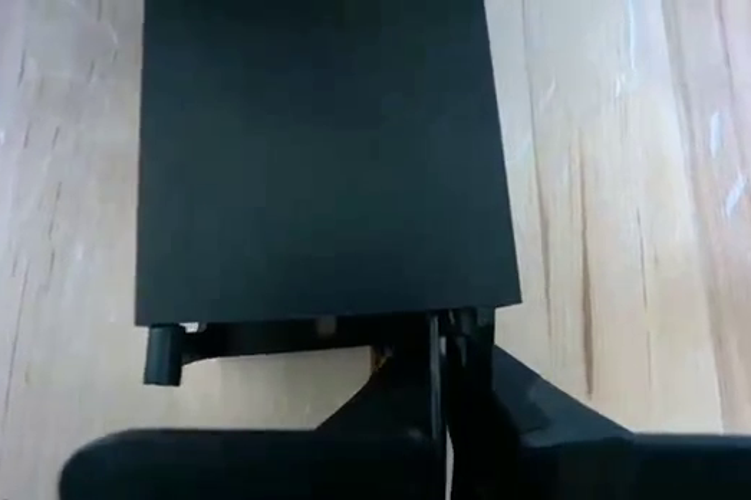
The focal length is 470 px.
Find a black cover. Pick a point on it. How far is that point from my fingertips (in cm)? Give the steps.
Where the fingertips would meet: at (427, 344), depth ~ 11.0 cm
Black cover: at (325, 193), depth ~ 6.8 cm
Ahead = object depth - fingertip depth = 6.8 - 11.0 = -4.2 cm
Right of the fingertips ~ -1.9 cm
Down from the fingertips ~ -2.9 cm
Distance = sqrt(ahead**2 + right**2 + down**2) = sqrt((-4.2)**2 + (-1.9)**2 + (-2.9)**2) = 5.4 cm
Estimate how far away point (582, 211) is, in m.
0.117
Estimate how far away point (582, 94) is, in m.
0.124
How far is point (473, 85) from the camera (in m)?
0.073
